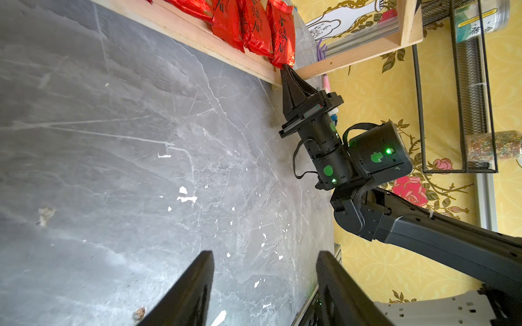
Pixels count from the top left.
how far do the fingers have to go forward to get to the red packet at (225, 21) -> 19.5 centimeters or so.
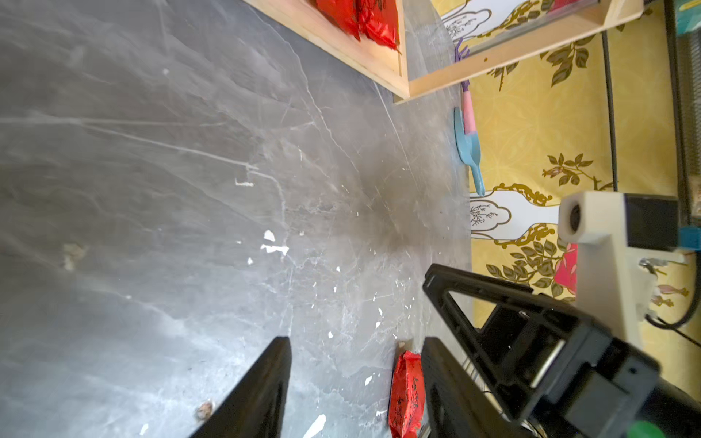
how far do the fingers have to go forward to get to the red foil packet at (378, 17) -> 21.5 centimeters or so.
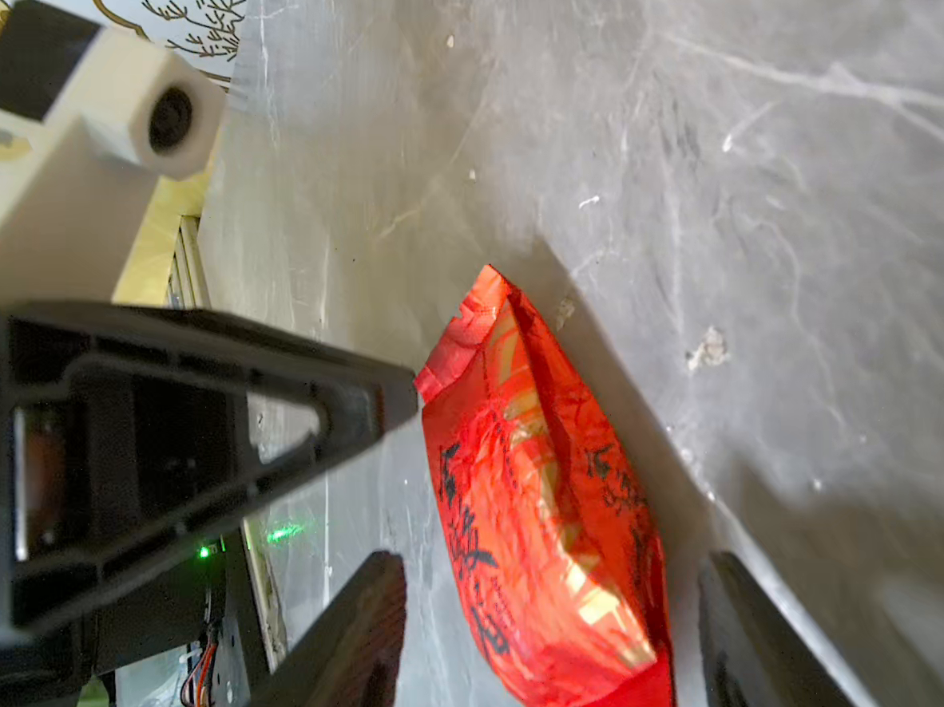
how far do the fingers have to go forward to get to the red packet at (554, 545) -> 1.5 centimeters or so.
